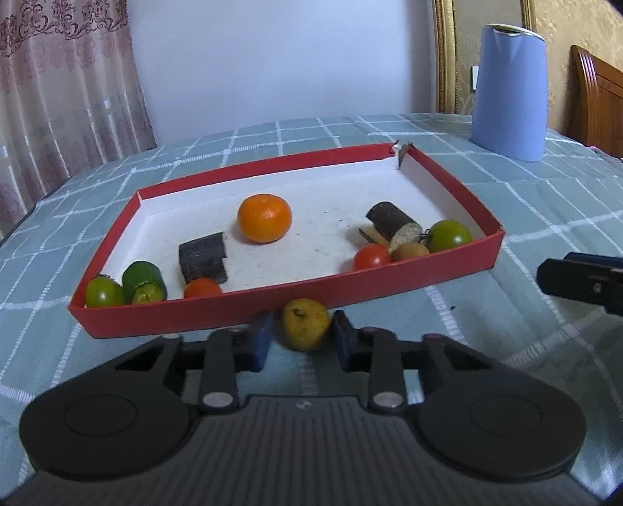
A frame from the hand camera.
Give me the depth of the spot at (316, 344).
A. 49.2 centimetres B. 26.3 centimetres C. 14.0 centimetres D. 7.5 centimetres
C
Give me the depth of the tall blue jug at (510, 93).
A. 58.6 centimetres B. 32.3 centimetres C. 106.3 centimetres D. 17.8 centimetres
B
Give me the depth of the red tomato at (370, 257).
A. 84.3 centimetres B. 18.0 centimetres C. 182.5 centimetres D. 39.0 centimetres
B
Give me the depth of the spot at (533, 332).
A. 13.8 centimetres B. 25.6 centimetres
A
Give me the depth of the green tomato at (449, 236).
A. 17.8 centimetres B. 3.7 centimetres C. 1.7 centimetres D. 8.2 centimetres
A
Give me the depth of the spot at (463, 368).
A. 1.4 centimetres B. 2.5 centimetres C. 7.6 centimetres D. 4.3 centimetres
C
